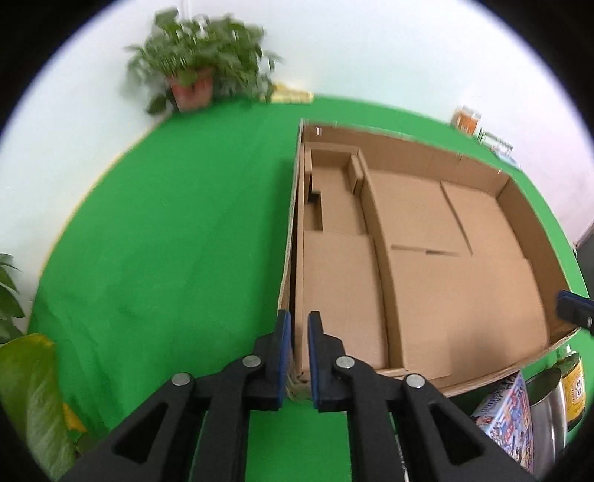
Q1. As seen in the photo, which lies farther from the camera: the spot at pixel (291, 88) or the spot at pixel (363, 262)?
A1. the spot at pixel (291, 88)

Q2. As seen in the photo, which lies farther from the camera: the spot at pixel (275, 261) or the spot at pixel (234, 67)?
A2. the spot at pixel (234, 67)

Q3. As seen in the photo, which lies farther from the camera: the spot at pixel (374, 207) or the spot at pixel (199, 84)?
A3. the spot at pixel (199, 84)

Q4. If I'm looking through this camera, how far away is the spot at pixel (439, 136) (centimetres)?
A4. 54.0 centimeters

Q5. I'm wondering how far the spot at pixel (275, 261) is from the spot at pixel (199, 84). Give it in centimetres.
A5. 67.6 centimeters

